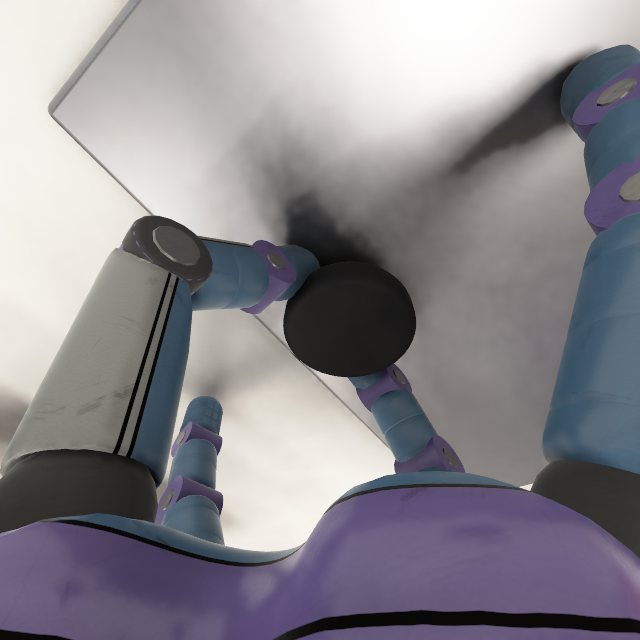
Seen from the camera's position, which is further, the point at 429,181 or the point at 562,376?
the point at 429,181

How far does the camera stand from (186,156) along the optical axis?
5.44 inches

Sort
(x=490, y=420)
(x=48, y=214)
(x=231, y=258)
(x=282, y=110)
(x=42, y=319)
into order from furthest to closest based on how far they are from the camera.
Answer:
(x=490, y=420)
(x=42, y=319)
(x=48, y=214)
(x=282, y=110)
(x=231, y=258)

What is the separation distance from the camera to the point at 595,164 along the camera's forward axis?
0.085 meters

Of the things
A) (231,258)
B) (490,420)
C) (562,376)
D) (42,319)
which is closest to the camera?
(562,376)

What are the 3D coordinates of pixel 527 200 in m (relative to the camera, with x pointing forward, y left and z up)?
(0.143, -0.083, 0.048)

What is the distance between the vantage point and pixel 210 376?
22.6 cm

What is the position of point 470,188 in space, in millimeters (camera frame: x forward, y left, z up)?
(141, -60, 52)

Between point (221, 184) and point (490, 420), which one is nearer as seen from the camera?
point (221, 184)

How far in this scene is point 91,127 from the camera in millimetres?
133

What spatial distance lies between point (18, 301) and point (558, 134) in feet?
0.872

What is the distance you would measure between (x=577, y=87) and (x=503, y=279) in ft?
0.259

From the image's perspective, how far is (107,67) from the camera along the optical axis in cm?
12.2

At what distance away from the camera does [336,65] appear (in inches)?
4.67

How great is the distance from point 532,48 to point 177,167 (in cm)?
13.0

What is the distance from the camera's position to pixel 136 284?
7.6cm

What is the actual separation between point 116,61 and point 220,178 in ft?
0.156

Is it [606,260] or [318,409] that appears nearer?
[606,260]

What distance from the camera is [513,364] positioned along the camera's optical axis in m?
0.199

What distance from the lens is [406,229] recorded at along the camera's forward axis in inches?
6.01

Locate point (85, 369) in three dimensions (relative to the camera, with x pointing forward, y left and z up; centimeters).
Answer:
(6.0, 3.9, -0.8)

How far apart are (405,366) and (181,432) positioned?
0.131 m

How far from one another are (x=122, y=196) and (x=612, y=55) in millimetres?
180
